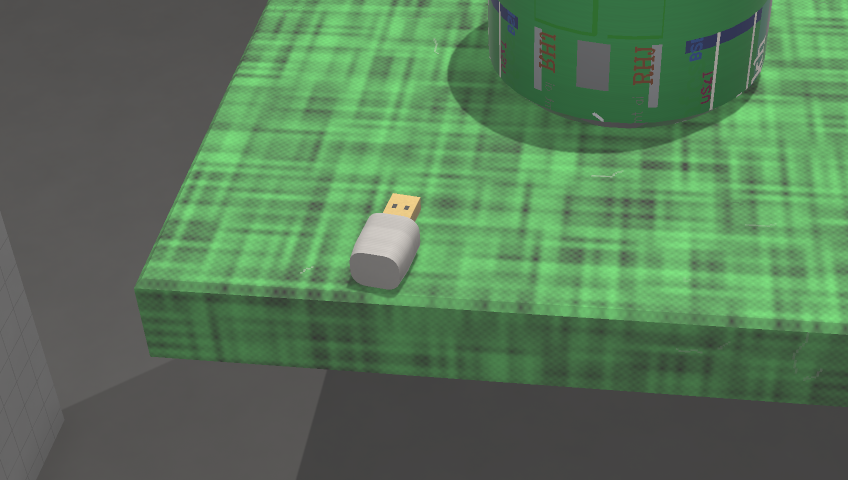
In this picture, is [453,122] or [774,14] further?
[774,14]

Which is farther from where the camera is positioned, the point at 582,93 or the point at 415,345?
the point at 582,93

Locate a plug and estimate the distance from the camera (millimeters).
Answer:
(387, 244), 358 millimeters

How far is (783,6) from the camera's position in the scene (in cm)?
46.8

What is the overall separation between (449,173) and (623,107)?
5.5 centimetres

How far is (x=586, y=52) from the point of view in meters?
0.396

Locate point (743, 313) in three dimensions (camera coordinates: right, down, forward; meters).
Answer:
(0.082, 0.019, 0.350)

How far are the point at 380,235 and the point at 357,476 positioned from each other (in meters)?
0.817

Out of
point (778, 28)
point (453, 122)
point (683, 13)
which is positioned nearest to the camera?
point (683, 13)

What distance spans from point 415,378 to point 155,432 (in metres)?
0.237

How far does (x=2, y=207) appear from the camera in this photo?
1.467m

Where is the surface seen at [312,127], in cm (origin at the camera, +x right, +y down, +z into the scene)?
(-3.5, -3.5, 42.4)

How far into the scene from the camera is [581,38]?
1.290 feet

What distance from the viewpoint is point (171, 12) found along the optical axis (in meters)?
1.779

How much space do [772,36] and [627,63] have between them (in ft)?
0.275

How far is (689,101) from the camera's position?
1.329 ft

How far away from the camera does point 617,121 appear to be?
408mm

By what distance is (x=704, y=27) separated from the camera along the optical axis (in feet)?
1.280
